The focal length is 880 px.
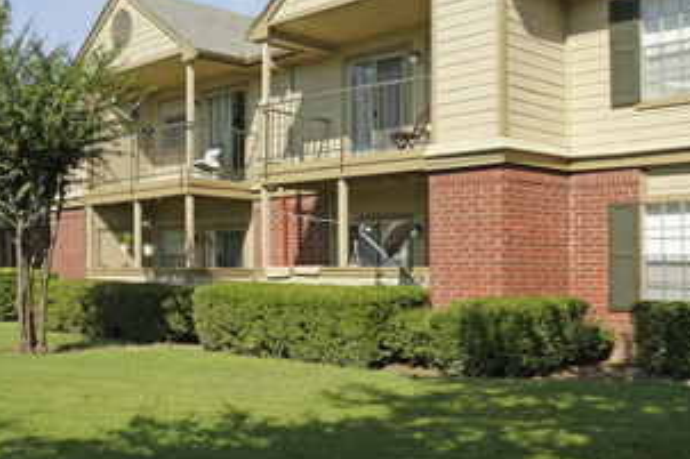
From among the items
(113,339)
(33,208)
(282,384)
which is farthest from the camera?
(113,339)

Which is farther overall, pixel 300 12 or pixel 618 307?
pixel 300 12

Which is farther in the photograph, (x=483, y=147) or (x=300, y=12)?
(x=300, y=12)

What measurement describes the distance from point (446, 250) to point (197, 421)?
20.7 ft

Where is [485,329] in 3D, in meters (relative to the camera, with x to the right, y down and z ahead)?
(1.89, 1.34, 11.63)

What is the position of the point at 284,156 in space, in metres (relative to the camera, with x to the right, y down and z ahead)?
(-1.22, -1.54, 18.81)

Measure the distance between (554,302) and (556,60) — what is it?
4132 millimetres

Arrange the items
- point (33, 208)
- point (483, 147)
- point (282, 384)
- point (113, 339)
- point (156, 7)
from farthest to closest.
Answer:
point (156, 7) > point (113, 339) > point (33, 208) > point (483, 147) > point (282, 384)

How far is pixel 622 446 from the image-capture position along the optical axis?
22.0ft

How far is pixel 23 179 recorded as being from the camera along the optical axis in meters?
15.1

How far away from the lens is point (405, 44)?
54.7 feet

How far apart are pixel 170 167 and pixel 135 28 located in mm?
3368

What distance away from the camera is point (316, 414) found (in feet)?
27.8

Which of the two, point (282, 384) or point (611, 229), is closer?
point (282, 384)

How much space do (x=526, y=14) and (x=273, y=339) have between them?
6.46 meters

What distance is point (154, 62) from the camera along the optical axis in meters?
20.7

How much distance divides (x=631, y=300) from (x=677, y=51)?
12.5ft

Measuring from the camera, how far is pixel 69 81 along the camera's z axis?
14.6m

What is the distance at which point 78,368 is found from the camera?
12.3 metres

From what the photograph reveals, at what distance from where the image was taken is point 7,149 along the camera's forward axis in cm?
1468

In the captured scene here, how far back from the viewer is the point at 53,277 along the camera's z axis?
20996mm

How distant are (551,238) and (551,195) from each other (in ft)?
2.24

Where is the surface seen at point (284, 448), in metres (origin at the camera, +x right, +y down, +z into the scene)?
(-0.44, 1.66, 6.84)
